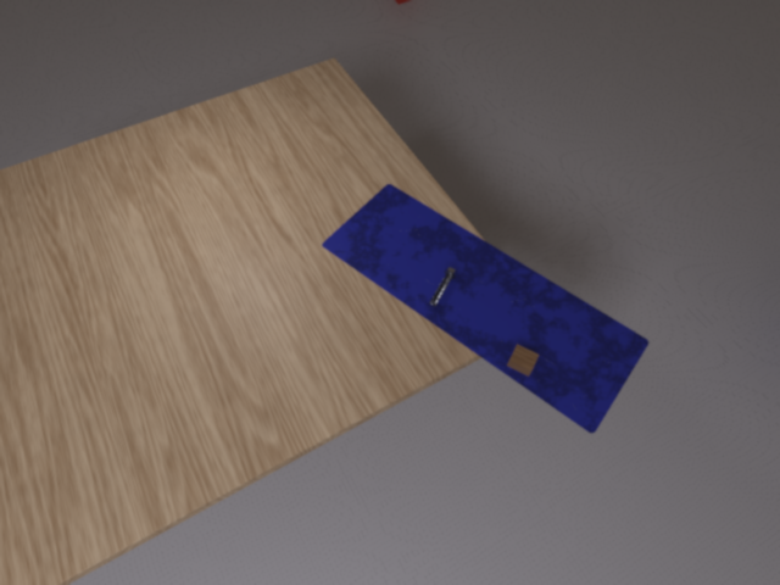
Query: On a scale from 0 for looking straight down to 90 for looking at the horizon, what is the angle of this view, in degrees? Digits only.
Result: 31
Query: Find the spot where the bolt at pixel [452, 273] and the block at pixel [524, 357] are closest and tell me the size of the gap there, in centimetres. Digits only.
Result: 17.9
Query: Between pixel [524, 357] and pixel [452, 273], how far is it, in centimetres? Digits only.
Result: 23.2
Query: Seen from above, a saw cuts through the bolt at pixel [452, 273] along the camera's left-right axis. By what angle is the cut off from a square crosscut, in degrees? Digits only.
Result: 29
